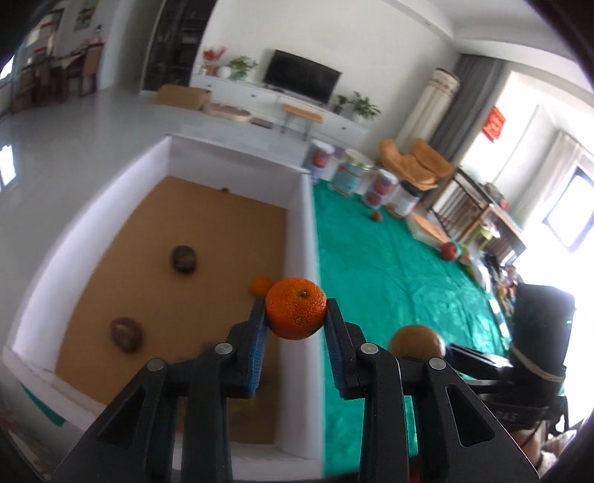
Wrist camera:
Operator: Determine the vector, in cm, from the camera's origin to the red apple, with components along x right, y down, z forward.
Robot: (50.8, 1.6, 63.3)
